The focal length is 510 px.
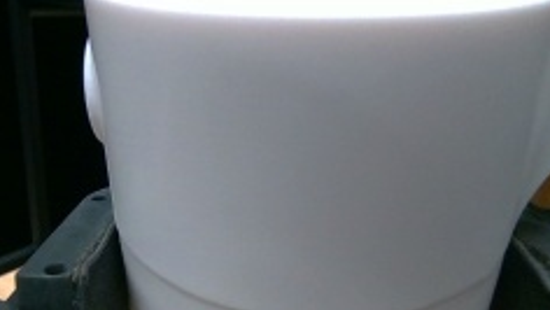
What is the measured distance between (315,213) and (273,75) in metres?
0.01

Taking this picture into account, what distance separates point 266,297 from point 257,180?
1.6 centimetres

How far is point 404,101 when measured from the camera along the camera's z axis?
0.159 feet

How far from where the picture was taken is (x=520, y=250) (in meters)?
0.08

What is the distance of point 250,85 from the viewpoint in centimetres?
4.8

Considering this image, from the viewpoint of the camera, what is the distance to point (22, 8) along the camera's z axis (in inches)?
11.65

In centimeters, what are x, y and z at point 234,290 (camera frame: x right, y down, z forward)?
(-0.5, 1.6, 6.0)

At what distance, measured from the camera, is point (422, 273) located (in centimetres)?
6.0

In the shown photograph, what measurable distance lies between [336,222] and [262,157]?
0.01m

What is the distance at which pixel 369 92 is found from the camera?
0.157ft

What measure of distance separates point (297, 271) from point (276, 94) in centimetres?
2.1

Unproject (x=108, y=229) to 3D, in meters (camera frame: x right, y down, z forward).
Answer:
(-0.027, 0.012, 0.079)

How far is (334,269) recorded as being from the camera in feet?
0.19

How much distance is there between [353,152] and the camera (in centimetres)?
5.0

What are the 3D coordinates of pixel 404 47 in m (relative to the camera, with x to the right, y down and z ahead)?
(0.012, -0.010, 0.047)

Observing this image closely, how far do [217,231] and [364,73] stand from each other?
24 millimetres

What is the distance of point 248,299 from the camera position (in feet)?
0.20
